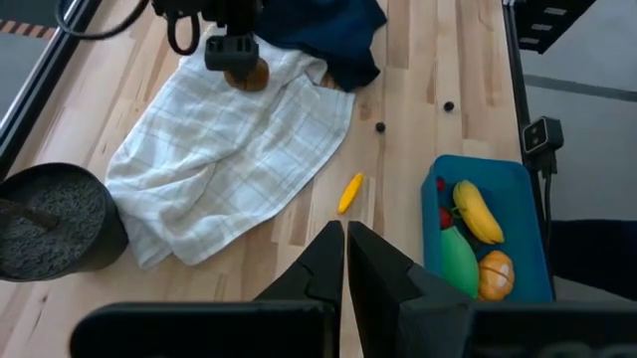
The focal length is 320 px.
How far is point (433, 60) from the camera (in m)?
0.563
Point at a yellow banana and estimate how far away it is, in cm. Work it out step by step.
Pixel: (476, 215)
Endpoints: (458, 183), (493, 243)
Size in the image = √((493 − 458)² + (243 − 183)²) = 69 px
Physical size ≈ 9.0 cm
Depth = focal length × physical size ÷ size in the image = 320 × 9.0 ÷ 69 = 41.7 cm
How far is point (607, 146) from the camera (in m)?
1.601
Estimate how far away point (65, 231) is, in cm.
32.6
